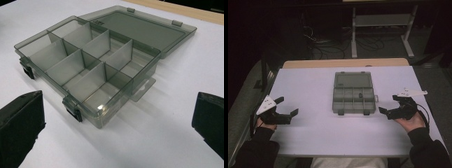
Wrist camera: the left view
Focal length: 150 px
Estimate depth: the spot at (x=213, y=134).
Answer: 7.9 centimeters or so.
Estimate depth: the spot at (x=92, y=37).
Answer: 29.9 centimeters or so.
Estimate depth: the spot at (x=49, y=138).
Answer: 18.1 centimeters or so.
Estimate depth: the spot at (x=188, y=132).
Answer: 17.9 centimeters or so.
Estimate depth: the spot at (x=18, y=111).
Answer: 6.3 centimeters or so.
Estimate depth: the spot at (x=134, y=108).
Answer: 20.3 centimeters or so.
